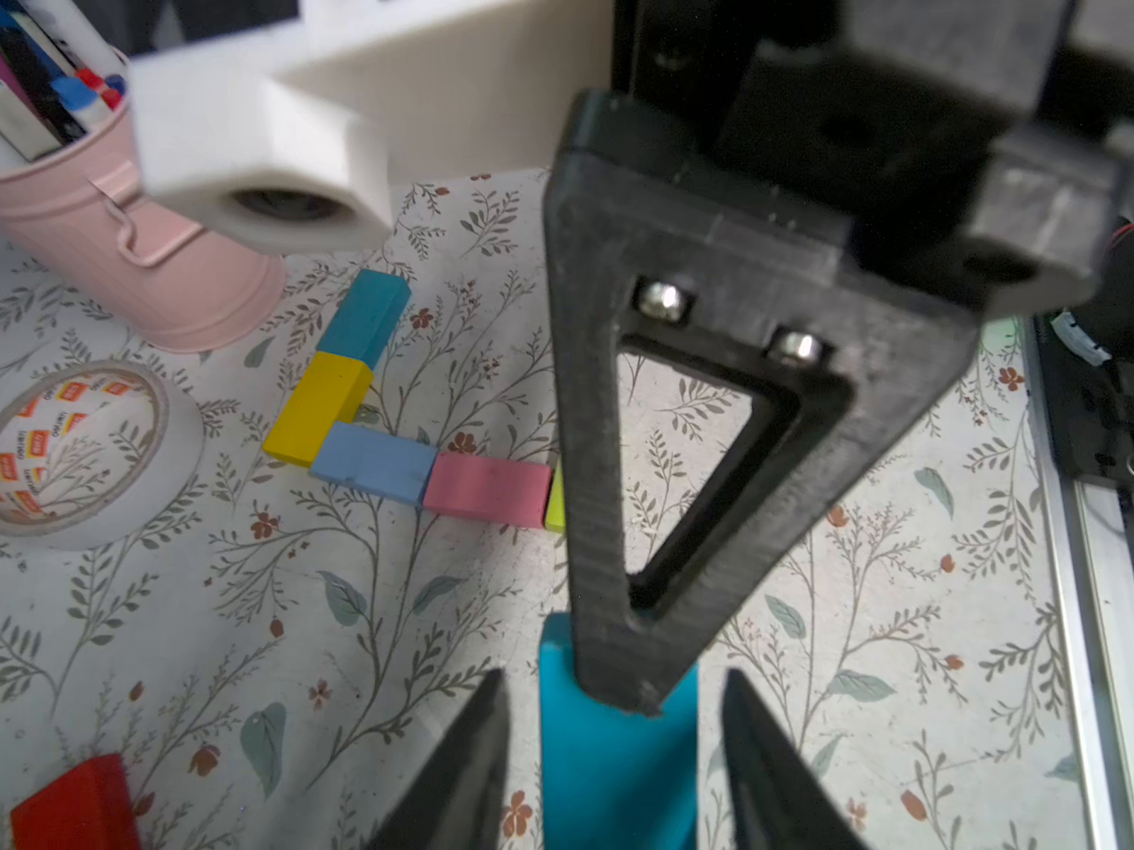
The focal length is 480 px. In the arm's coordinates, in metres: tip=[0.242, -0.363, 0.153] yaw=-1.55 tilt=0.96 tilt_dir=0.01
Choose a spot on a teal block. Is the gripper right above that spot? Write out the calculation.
Teal block: at (616, 774)
Spot straight below the gripper: (612, 693)
Offset right in the image ~ 0.001 m
Offset up in the image ~ -0.013 m
Image right, in the arm's axes = (cos(yaw), sin(yaw)) = (cos(-1.55), sin(-1.55)) = (0.021, -1.000)
Image up, in the arm's axes = (-sin(yaw), cos(yaw)) = (1.000, 0.021)
Move = offset right * image right + offset up * image up = 0.001 * (0.021, -1.000) + (-0.013) * (1.000, 0.021) = (-0.013, -0.001) m
Target = tip + move = (0.242, -0.363) + (-0.013, -0.001) = (0.229, -0.364) m
Length of the move = sqrt((-0.013)**2 + (-0.001)**2) = 0.013 m
Lined up (within 0.02 m)? 0.013 < 0.02, so yes
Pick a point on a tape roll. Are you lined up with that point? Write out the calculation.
Tape roll: at (81, 456)
Spot straight below the gripper: (612, 693)
Offset right in the image ~ -0.295 m
Offset up in the image ~ 0.111 m
Image right, in the arm's axes = (cos(yaw), sin(yaw)) = (cos(-1.55), sin(-1.55)) = (0.021, -1.000)
Image up, in the arm's axes = (-sin(yaw), cos(yaw)) = (1.000, 0.021)
Move = offset right * image right + offset up * image up = -0.295 * (0.021, -1.000) + 0.111 * (1.000, 0.021) = (0.105, 0.297) m
Target = tip + move = (0.242, -0.363) + (0.105, 0.297) = (0.347, -0.066) m
Length of the move = sqrt(0.105**2 + 0.297**2) = 0.315 m
Lined up (within 0.02 m)? 0.315 >= 0.02, so no
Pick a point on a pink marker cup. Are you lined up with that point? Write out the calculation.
Pink marker cup: at (116, 243)
Spot straight below the gripper: (612, 693)
Offset right in the image ~ -0.230 m
Offset up in the image ~ 0.176 m
Image right, in the arm's axes = (cos(yaw), sin(yaw)) = (cos(-1.55), sin(-1.55)) = (0.021, -1.000)
Image up, in the arm's axes = (-sin(yaw), cos(yaw)) = (1.000, 0.021)
Move = offset right * image right + offset up * image up = -0.230 * (0.021, -1.000) + 0.176 * (1.000, 0.021) = (0.171, 0.234) m
Target = tip + move = (0.242, -0.363) + (0.171, 0.234) = (0.413, -0.129) m
Length of the move = sqrt(0.171**2 + 0.234**2) = 0.290 m
Lined up (within 0.02 m)? 0.290 >= 0.02, so no
